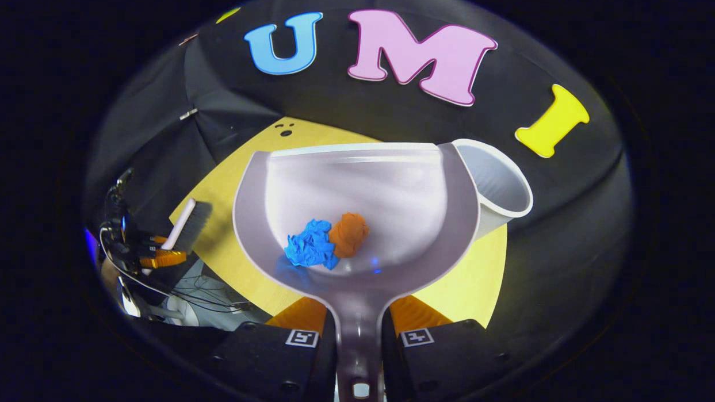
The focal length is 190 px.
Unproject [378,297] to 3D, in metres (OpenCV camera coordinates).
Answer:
(0.014, 0.074, 0.108)

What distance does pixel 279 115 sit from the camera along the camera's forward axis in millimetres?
762

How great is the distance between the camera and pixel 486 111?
1.120 feet

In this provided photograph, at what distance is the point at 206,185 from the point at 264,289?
16.62 inches

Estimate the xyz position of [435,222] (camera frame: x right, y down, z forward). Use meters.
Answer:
(0.068, 0.021, 0.149)

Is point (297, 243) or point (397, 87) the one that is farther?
point (397, 87)

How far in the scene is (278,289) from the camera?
0.335 metres

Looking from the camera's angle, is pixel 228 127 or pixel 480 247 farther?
pixel 228 127

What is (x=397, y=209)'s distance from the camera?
0.157 meters

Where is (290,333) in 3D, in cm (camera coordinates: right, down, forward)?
(-3.1, 7.0, 6.1)

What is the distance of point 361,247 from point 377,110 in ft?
1.776

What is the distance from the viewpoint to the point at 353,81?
17.45 inches

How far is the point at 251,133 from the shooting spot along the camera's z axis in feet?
2.538

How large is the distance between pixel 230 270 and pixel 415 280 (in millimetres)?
417

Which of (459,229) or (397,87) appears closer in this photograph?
(459,229)

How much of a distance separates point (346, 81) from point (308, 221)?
1.712 ft

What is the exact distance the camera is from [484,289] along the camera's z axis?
379 millimetres

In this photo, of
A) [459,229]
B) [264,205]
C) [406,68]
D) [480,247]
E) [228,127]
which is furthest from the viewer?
[228,127]

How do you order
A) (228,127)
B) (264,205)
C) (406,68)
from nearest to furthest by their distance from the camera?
(264,205)
(406,68)
(228,127)

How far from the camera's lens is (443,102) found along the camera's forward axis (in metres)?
0.390

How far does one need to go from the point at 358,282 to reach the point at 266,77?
0.792 meters

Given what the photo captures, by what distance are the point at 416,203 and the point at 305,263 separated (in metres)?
0.111

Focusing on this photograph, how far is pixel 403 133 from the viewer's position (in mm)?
587
